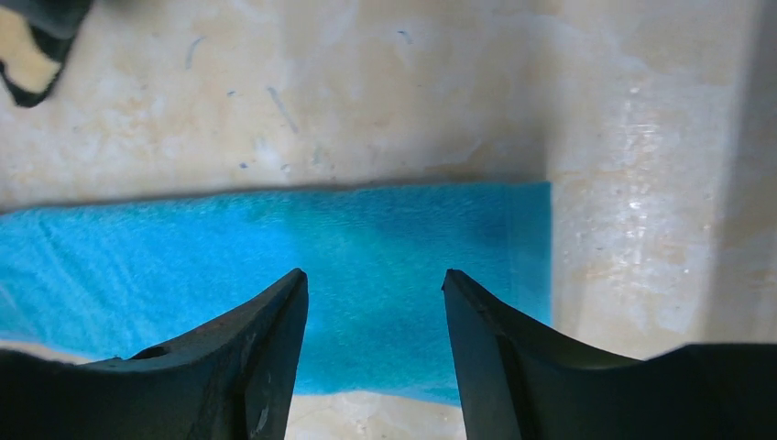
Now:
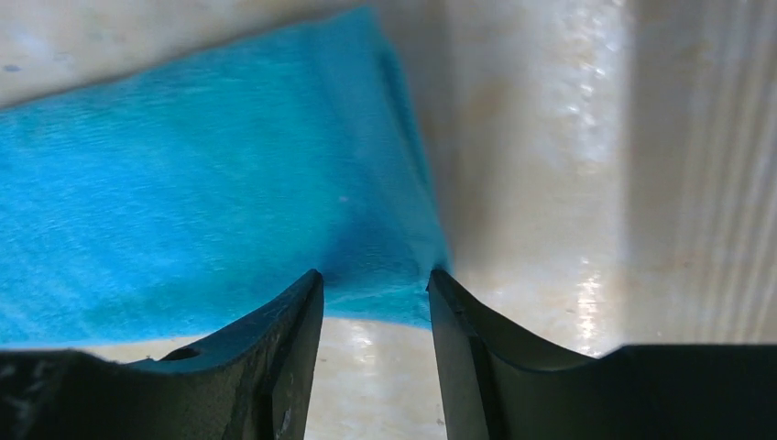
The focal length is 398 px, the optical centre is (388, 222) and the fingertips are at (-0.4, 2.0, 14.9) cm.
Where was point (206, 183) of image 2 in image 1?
[370, 273]
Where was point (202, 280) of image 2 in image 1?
[326, 350]
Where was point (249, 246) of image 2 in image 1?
[376, 330]
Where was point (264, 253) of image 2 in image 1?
[385, 340]
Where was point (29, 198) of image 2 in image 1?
[219, 257]
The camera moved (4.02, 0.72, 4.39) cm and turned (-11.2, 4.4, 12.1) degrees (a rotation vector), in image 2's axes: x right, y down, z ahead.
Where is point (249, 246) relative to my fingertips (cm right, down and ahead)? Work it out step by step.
In image 1: (376, 330)
Lens distortion: small
Without the rotation = (376, 330) rotated by (11.2, -4.4, -12.1) degrees = (361, 254)
Parallax in x = 361 - 249 = 112 px
Pixels from centre = 361 - 388 = -27 px
Depth = (focal length * move right - pixels from centre * move ahead) / parallax = (398 * 4.02 - (-27) * 4.39) / 112 = (1599.96 - (-118.53)) / 112 = 1718.49 / 112 = 15.3 cm
Right of the camera = (x - centre x) * depth / focal length = (249 - 388) * 15.3 / 398 = -5.3 cm
Down from the camera = (y - centre y) * depth / focal length = (246 - 222) * 15.3 / 398 = 0.9 cm
From the fingertips = (right, down, depth) - fingertips = (-5.3, 0.9, 15.3) - (-0.4, 2.0, 14.9) = (-4.9, -1.1, 0.4) cm
Is that point where the fingertips would close? no
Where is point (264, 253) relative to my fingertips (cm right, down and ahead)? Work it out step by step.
In image 1: (385, 340)
Lens distortion: small
Without the rotation = (385, 340) rotated by (11.2, -4.4, -12.1) degrees = (371, 261)
Parallax in x = 371 - 264 = 107 px
Pixels from centre = 371 - 388 = -17 px
Depth = (focal length * move right - pixels from centre * move ahead) / parallax = (398 * 4.02 - (-17) * 4.39) / 107 = (1599.96 - (-74.63)) / 107 = 1674.59 / 107 = 15.7 cm
Right of the camera = (x - centre x) * depth / focal length = (264 - 388) * 15.7 / 398 = -4.9 cm
Down from the camera = (y - centre y) * depth / focal length = (253 - 222) * 15.7 / 398 = 1.2 cm
From the fingertips = (right, down, depth) - fingertips = (-4.9, 1.2, 15.7) - (-0.4, 2.0, 14.9) = (-4.5, -0.8, 0.8) cm
Is that point where the fingertips would close? maybe
